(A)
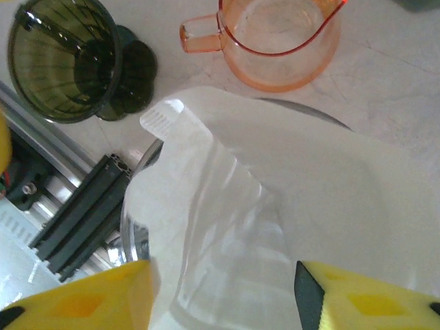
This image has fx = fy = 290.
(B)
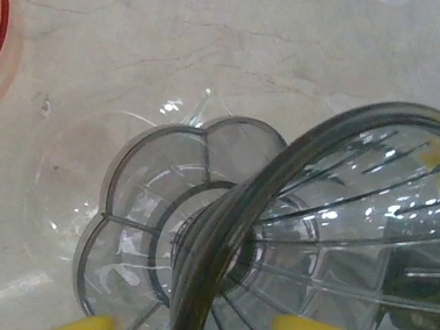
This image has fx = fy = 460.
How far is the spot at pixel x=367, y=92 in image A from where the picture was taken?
~10.2 inches.
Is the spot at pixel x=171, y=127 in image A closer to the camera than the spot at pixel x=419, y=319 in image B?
Yes.
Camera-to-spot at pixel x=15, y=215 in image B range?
~9.1 inches.
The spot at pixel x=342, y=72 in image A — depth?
~10.3 inches.
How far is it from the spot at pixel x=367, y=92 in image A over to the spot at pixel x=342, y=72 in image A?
~1.1 inches.
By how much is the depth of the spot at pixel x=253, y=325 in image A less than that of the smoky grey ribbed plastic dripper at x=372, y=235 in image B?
1.0 inches.
